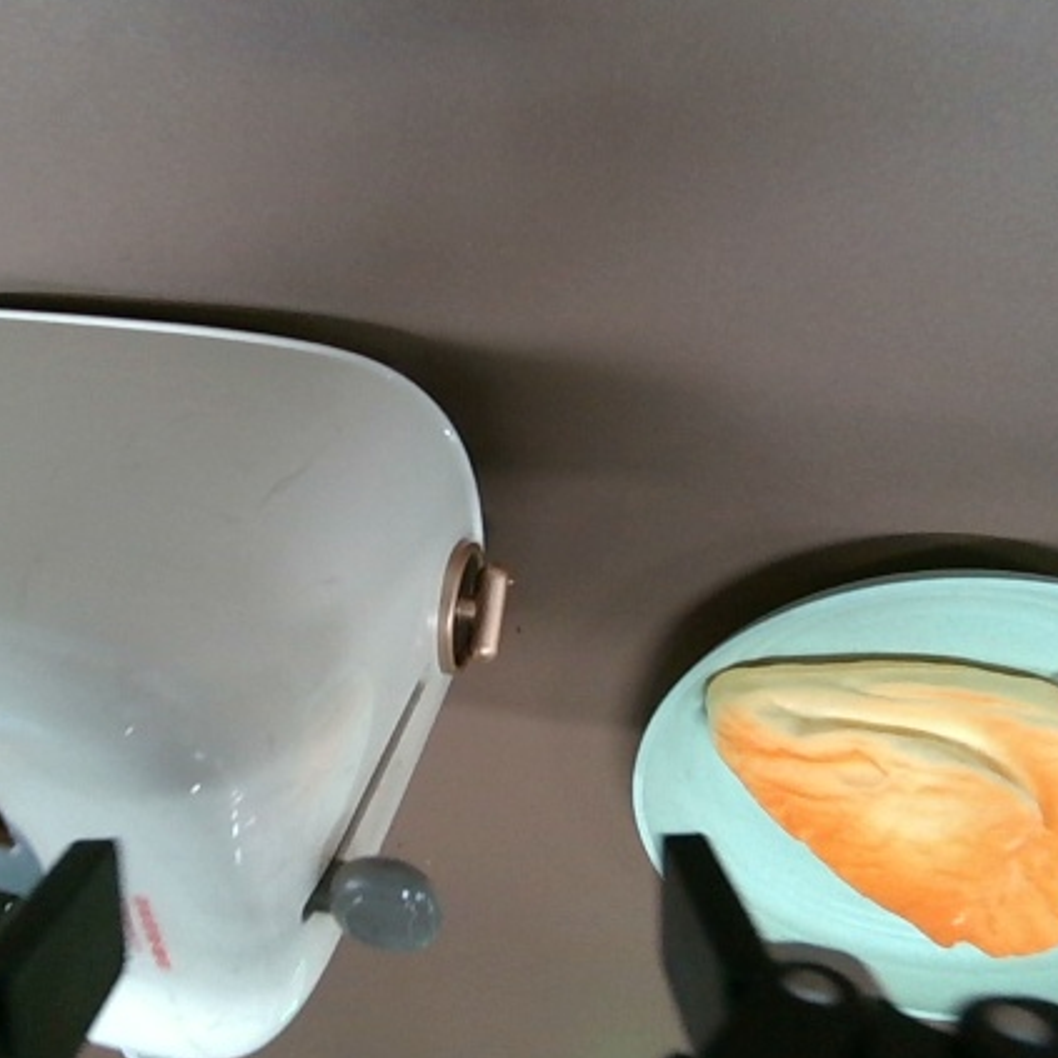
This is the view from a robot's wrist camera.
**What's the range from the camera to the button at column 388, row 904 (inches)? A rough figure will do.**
8 in

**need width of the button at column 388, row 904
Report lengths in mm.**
25 mm

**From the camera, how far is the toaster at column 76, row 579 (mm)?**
191 mm

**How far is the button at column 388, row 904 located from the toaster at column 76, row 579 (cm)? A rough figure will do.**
9 cm

